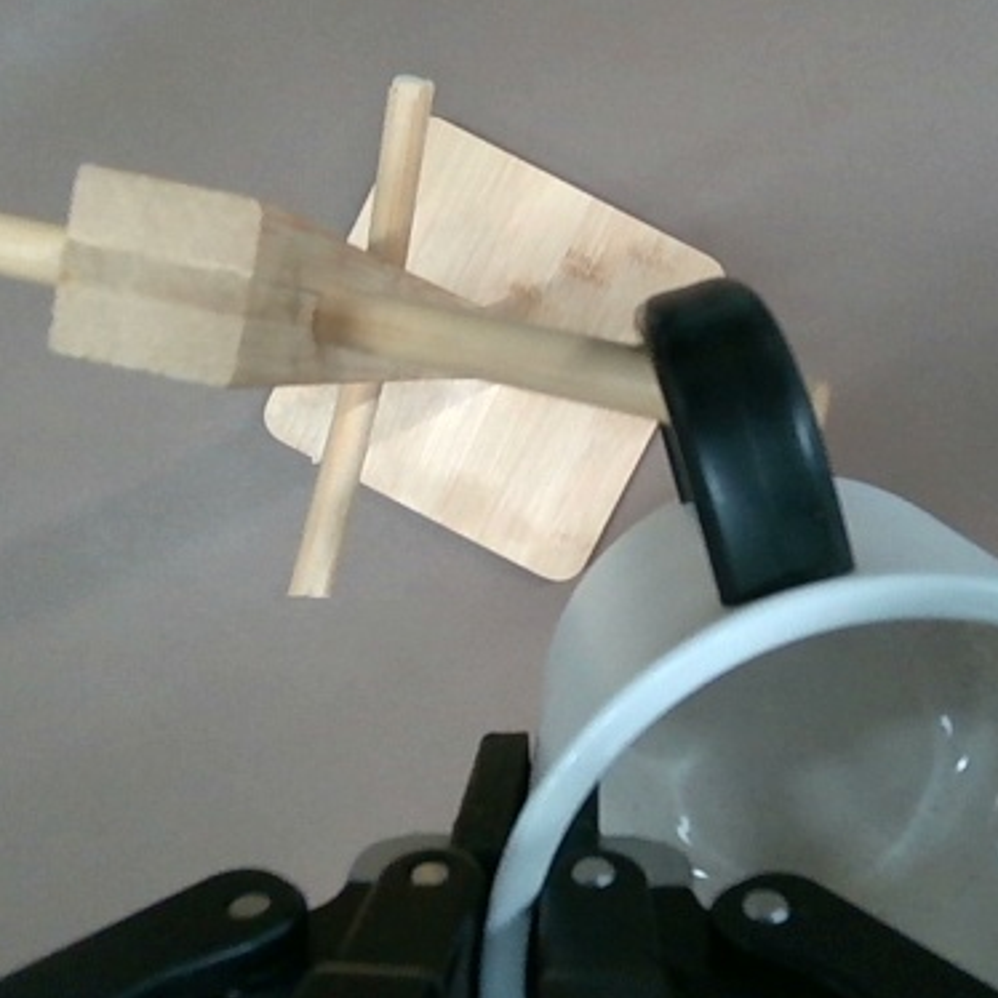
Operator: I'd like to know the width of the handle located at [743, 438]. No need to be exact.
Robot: 17 millimeters
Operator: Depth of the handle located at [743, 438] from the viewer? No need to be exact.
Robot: 118 millimeters
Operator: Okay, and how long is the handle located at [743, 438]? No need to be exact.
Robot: 39 millimeters
